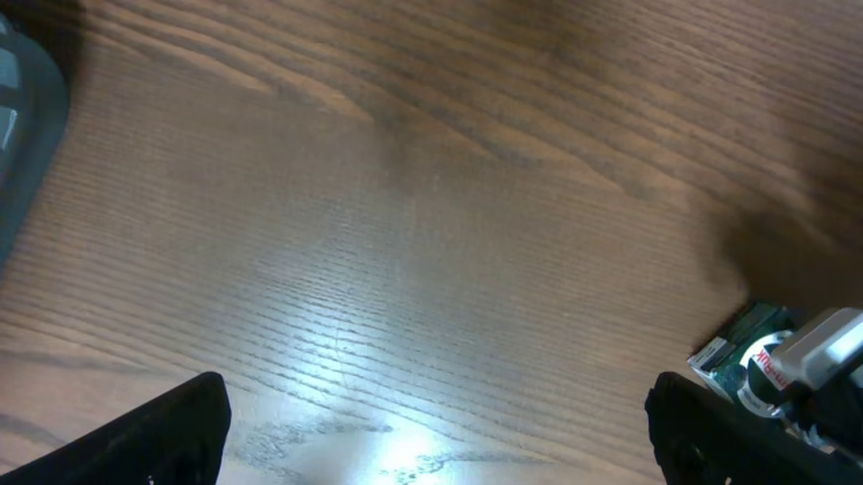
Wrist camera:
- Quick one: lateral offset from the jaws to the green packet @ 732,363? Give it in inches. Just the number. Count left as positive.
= -7.1
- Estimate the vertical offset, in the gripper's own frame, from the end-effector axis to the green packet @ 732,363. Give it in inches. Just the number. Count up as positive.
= -4.2
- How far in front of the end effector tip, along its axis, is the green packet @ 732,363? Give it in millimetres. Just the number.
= 131
